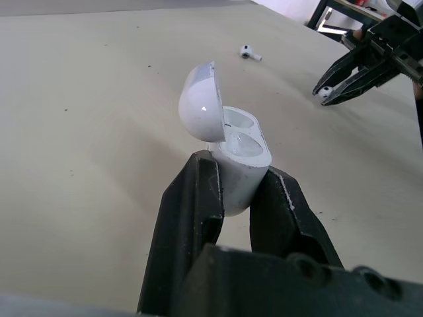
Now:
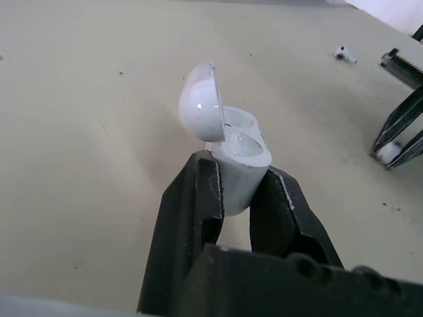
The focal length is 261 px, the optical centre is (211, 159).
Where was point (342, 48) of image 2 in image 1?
[245, 47]
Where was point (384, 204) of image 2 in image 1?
hidden
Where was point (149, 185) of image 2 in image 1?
[13, 282]
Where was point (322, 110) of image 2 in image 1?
hidden
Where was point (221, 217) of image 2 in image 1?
on the gripper
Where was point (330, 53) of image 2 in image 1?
[235, 53]
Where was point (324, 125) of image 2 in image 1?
hidden
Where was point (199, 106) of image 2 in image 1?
moved
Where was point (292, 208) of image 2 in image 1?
on the gripper
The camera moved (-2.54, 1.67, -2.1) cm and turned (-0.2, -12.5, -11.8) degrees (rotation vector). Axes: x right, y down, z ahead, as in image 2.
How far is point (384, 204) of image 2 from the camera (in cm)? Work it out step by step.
Same point in image 1: hidden, so can't triangulate
Depth: about 15.8 cm
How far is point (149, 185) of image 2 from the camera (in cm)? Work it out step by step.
Same point in image 1: (13, 282)
Lens distortion: small
With the camera's turn undone = (13, 282) rotated by (0.2, 12.5, 11.8) degrees = (74, 233)
Disparity in x = 74 - 149 = -75 px
Pixels from centre = 74 - 211 = -137 px
Depth = (focal length * move right - pixels from centre * move ahead) / disparity = (261 * (-2.54) - (-137) * (-2.1)) / (-75) = (-662.94 - 287.7) / (-75) = -950.64 / (-75) = 12.7 cm
